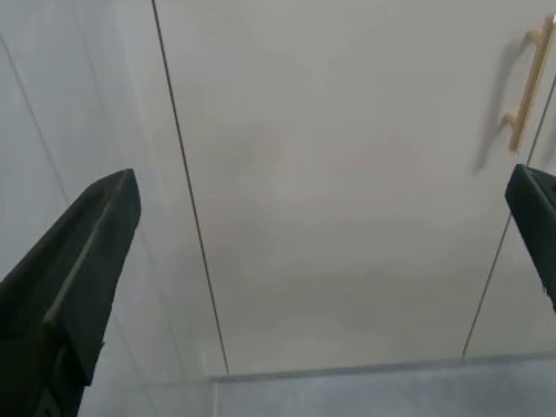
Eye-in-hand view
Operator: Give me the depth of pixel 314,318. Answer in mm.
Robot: 743 mm
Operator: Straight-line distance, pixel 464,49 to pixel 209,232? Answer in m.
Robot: 0.348 m
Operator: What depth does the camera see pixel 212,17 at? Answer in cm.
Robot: 42.7 cm
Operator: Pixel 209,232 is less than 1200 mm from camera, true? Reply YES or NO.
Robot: YES
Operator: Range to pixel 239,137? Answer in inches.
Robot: 20.4 in
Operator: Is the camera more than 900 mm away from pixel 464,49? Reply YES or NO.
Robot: NO
